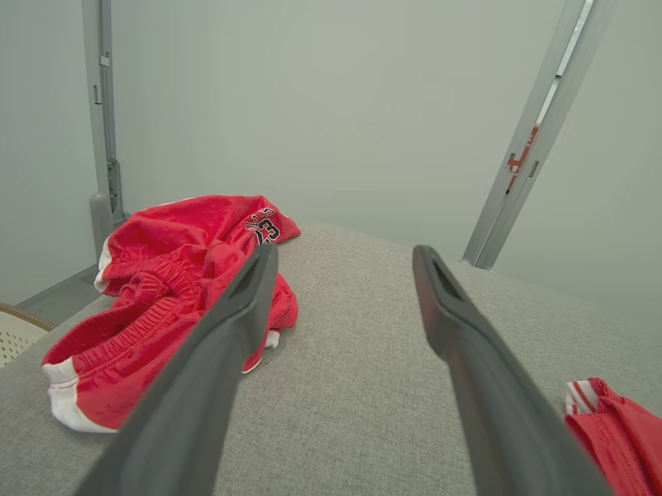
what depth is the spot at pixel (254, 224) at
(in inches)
about 15.3 in
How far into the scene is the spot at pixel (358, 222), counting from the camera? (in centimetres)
about 83.5 cm
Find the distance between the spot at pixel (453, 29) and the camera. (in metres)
about 0.625 m
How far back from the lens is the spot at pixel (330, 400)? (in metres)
about 0.249 m
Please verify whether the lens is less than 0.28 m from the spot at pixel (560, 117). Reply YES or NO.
NO
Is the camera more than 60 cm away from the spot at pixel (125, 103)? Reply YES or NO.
YES
